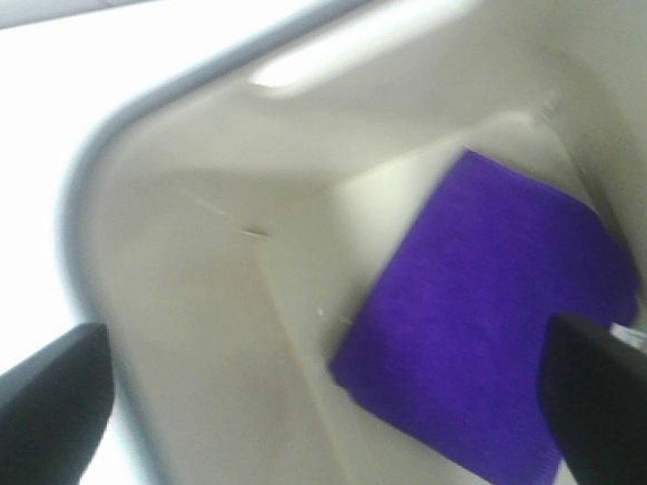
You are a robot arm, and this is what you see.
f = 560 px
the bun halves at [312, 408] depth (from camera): Not in this picture.
more distant: the spot at [631, 52] or the spot at [455, 451]: The spot at [455, 451].
